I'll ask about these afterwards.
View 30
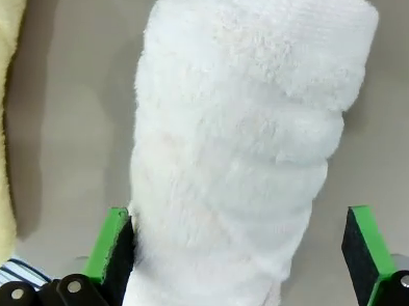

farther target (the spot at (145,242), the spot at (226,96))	The spot at (145,242)
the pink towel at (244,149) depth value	10.9 cm
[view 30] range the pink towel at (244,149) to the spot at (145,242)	5.4 cm
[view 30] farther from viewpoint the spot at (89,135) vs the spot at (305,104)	The spot at (89,135)
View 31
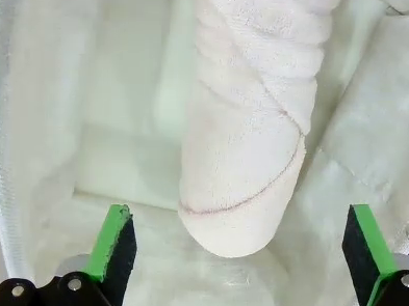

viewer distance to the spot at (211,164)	21.5 cm
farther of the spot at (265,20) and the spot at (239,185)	The spot at (239,185)
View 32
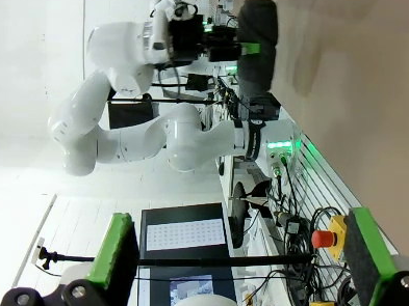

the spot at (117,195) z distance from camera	431.7 cm
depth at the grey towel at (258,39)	70.4 cm
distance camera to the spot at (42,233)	356.3 cm
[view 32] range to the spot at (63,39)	463.6 cm
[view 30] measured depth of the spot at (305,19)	9.4 cm
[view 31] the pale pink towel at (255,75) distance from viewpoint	17.8 cm
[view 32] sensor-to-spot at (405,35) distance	36.6 cm
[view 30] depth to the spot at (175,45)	10.3 cm
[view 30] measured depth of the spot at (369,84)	15.0 cm
